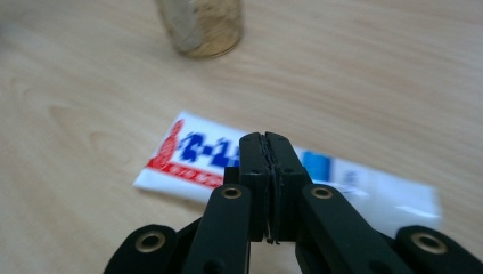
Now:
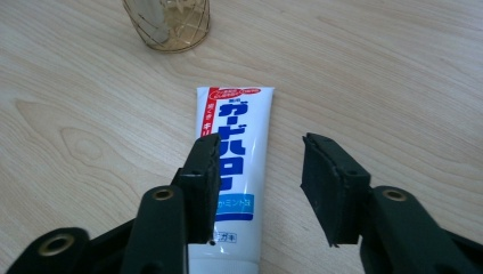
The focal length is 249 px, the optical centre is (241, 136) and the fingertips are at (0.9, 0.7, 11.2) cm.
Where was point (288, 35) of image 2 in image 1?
[325, 39]
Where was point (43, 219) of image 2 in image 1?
[68, 227]
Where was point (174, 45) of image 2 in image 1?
[206, 50]
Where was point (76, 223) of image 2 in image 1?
[102, 232]
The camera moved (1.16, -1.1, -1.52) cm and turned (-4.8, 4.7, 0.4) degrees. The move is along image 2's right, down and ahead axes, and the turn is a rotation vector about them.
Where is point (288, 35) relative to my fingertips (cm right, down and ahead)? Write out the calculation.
Match in image 1: (325, 39)
Lens distortion: small
With the camera's turn undone = (325, 39) rotated by (4.8, -4.7, -0.4) degrees = (305, 16)
Disparity in y = 16 - 35 = -19 px
Pixels from centre = 16 - 136 = -120 px
Depth = (focal length * move down - pixels from centre * move ahead) / disparity = (249 * (-1.1) - (-120) * (-1.52)) / (-19) = (-273.9 - 182.4) / (-19) = -456.3 / (-19) = 24.0 cm
Right of the camera = (x - centre x) * depth / focal length = (288 - 241) * 24.0 / 249 = 4.5 cm
Down from the camera = (y - centre y) * depth / focal length = (35 - 136) * 24.0 / 249 = -9.7 cm
Offset = (right, down, depth) - fingertips = (4.5, -9.7, 24.0) - (0.9, 0.7, 11.2) = (3.6, -10.4, 12.8) cm
Between the fingers? no
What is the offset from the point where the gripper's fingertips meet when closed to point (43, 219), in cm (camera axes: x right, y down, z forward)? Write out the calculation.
Match in image 1: (68, 227)
Lens distortion: small
With the camera's turn undone = (68, 227) rotated by (4.8, -4.7, -0.4) degrees = (42, 210)
Disparity in y = 210 - 219 = -9 px, too small to triangulate
Depth ~ 16.1 cm
Right of the camera = (x - centre x) * depth / focal length = (43 - 241) * 16.1 / 249 = -12.8 cm
Down from the camera = (y - centre y) * depth / focal length = (219 - 136) * 16.1 / 249 = 5.4 cm
Offset = (right, down, depth) - fingertips = (-12.8, 5.4, 16.1) - (0.9, 0.7, 11.2) = (-13.7, 4.7, 4.9) cm
Between the fingers? no
